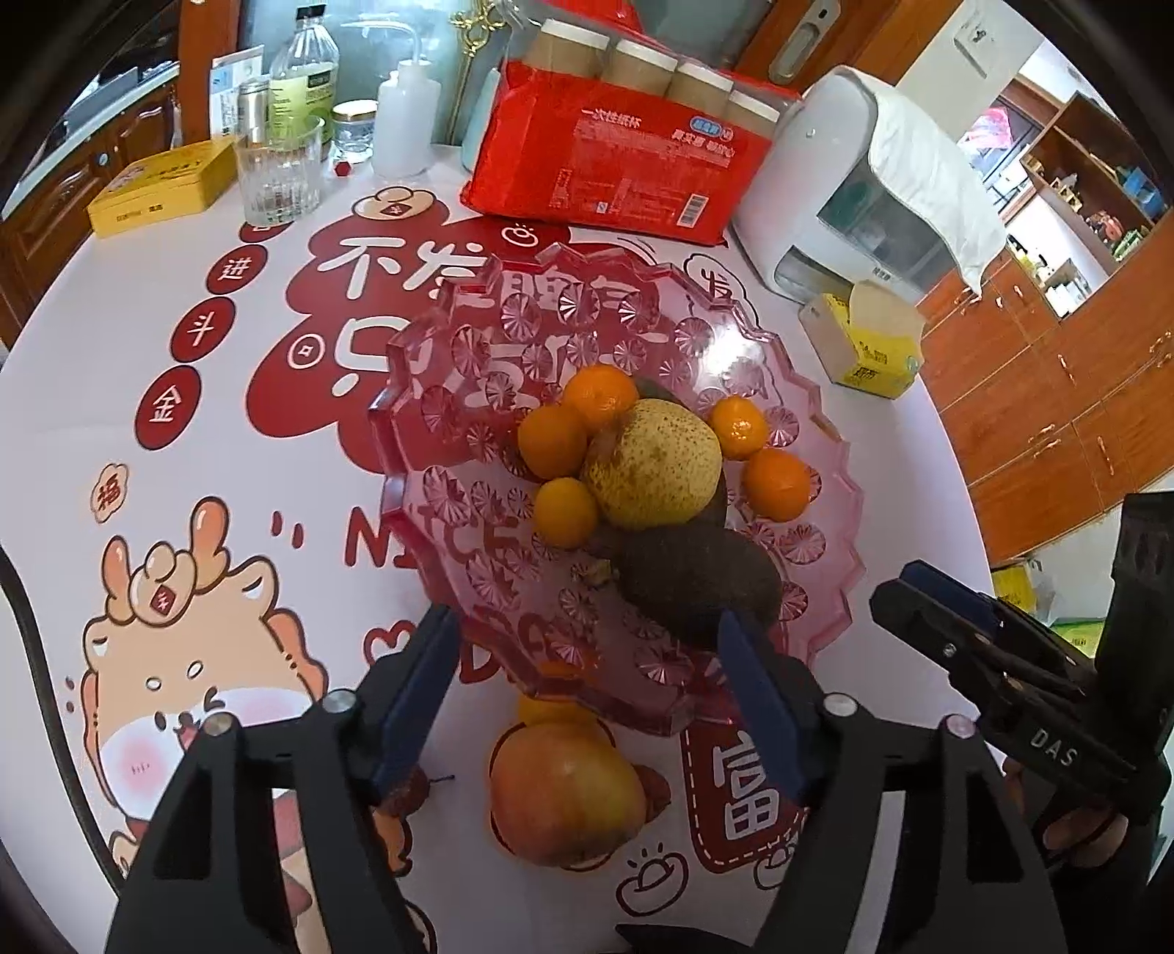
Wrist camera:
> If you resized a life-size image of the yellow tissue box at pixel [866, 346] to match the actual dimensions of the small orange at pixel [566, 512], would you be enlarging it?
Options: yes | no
no
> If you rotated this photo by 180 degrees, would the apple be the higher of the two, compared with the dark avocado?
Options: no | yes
yes
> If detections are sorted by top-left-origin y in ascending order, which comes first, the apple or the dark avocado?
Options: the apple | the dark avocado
the dark avocado
